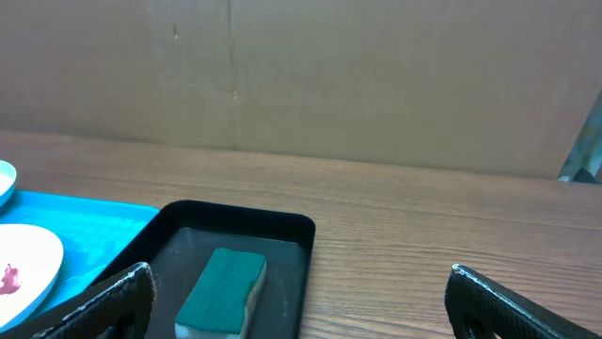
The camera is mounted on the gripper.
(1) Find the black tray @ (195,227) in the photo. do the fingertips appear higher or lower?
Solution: lower
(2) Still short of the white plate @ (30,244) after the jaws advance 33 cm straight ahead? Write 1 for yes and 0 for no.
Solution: 0
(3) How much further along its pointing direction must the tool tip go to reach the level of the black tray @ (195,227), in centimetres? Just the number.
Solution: 25.4
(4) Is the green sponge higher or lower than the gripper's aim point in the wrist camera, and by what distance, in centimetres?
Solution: down 14.5
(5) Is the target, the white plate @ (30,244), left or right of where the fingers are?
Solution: left
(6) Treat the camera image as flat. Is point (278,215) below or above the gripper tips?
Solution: above
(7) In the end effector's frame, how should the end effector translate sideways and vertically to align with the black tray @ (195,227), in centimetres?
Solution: left 13.5 and down 16.2
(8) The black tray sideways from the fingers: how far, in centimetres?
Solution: left 13.5
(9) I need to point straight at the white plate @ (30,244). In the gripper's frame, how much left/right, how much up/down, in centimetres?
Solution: left 30.3 and down 14.8
